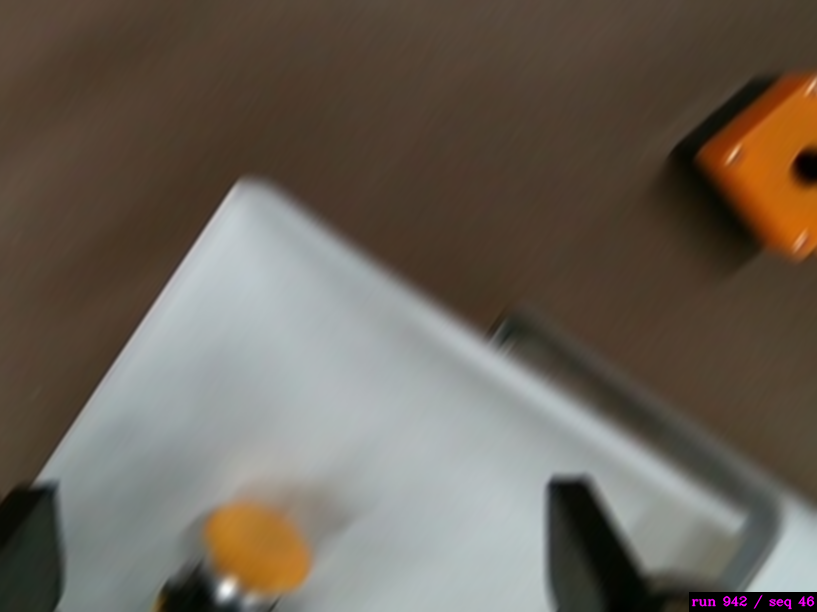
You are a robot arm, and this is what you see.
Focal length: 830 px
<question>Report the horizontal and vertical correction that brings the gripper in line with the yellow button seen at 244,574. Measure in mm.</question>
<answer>Left: 29 mm, down: 88 mm.</answer>
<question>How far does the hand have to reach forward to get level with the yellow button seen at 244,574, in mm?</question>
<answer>117 mm.</answer>
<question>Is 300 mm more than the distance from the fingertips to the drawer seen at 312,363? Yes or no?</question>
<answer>Yes.</answer>
